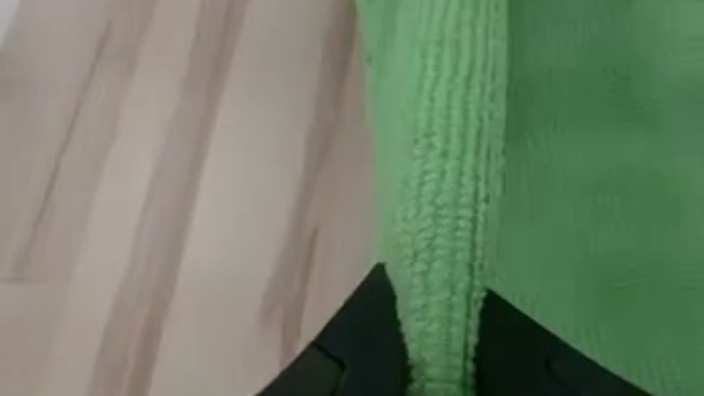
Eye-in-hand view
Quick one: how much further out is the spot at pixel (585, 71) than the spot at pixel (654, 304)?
About 2.2 centimeters.
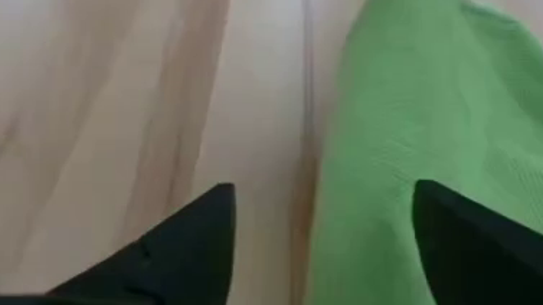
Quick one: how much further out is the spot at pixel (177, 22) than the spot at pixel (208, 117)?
About 4.0 centimeters.
